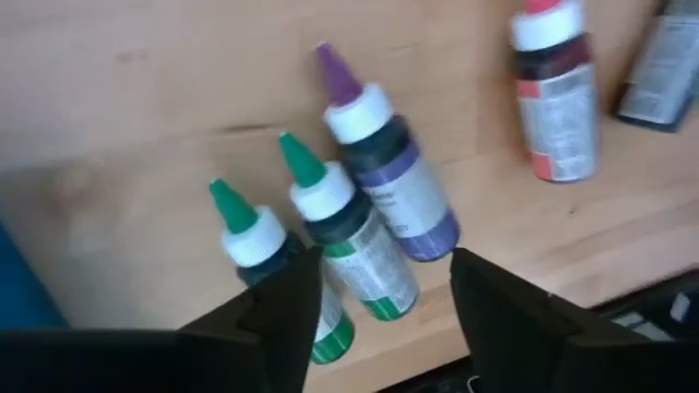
**Question:** What direction, left or right, puts the gripper in line with the red-capped bottle at (557, 98)? Tell me briefly.
**Answer:** I'd say right.

**Question:** The purple-tipped bottle at (388, 175): lateral and vertical shift needed to align the TCP? Tell me briefly.
**Answer:** Go 0.6 centimeters right and 1.1 centimeters up.

**Question:** In the wrist image, what vertical offset does the red-capped bottle at (557, 98) have from the end effector's pointing axis? Tell me briefly.
**Answer:** I'd say 4.3 centimeters up.

**Question:** Robot, how far forward along the approach axis is the purple-tipped bottle at (388, 175) from your fingertips? Tell me briefly.
**Answer:** 6.0 centimeters from the fingertips.

**Question:** What's the approach-axis offset to the red-capped bottle at (557, 98) from the fingertips? Tell me briefly.
**Answer:** Approx. 9.0 centimeters.

